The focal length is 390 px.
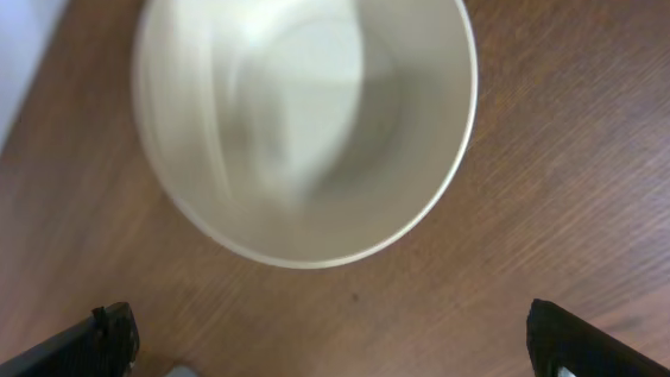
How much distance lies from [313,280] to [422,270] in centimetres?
7.5

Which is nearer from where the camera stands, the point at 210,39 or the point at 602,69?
the point at 602,69

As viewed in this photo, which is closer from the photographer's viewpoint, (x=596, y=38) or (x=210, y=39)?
(x=596, y=38)

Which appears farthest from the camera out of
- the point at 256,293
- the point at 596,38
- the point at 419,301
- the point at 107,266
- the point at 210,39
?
the point at 107,266

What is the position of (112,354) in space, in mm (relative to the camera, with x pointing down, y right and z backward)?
(37, -49, -84)

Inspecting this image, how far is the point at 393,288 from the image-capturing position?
0.254 meters

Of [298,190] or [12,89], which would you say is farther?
[12,89]

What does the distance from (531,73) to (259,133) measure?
16.4 centimetres

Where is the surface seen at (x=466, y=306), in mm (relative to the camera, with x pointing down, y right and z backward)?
(73, 82, -243)

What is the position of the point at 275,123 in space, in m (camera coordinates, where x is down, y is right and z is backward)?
(-0.043, -0.039, -0.250)

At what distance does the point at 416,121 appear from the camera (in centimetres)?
22.5

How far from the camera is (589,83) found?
0.200 m

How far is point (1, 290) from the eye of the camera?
361 mm

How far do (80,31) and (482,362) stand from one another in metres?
0.363

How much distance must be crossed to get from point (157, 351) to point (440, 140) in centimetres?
29.1

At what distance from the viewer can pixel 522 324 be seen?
237 mm

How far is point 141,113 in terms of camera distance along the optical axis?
0.655 ft

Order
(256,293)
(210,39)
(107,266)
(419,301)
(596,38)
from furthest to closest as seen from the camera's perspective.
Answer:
(107,266) → (256,293) → (419,301) → (210,39) → (596,38)

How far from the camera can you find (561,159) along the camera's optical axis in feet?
0.695

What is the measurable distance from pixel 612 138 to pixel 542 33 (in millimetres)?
66

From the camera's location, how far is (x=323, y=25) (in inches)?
8.99

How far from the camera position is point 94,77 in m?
0.280

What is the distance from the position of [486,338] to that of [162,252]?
24.1cm
